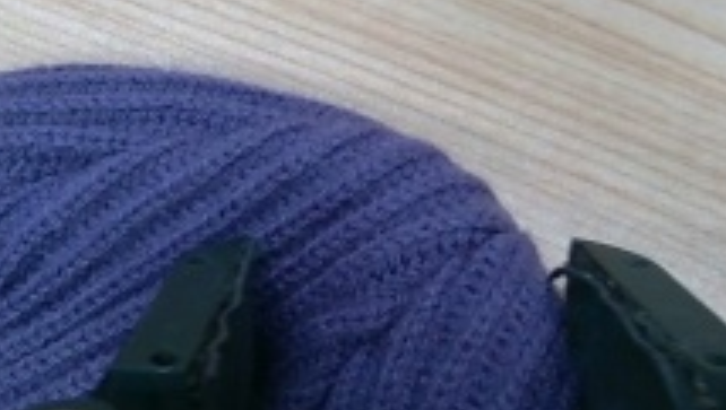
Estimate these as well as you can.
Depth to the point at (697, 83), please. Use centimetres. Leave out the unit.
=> 12.5
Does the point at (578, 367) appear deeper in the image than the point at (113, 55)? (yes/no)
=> No.
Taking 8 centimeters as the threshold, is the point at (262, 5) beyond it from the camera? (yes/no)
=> Yes.
